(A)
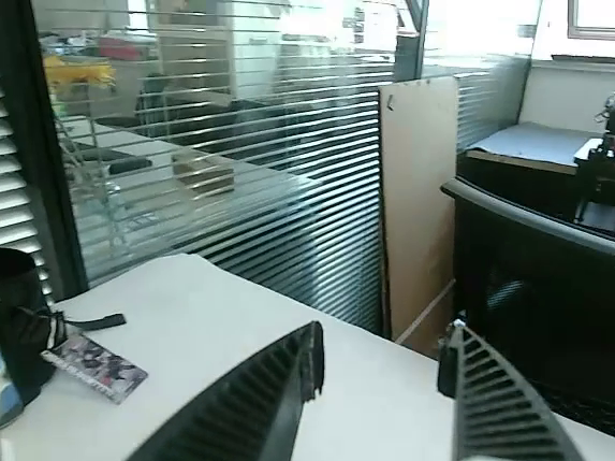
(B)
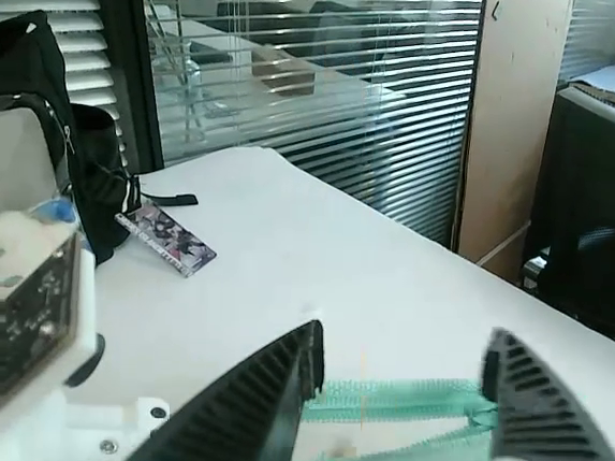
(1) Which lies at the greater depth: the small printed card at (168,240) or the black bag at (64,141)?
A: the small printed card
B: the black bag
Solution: A
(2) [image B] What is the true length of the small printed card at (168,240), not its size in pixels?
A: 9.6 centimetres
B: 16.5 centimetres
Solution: A
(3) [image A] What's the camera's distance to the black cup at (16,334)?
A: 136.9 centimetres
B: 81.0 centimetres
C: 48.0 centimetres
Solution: C
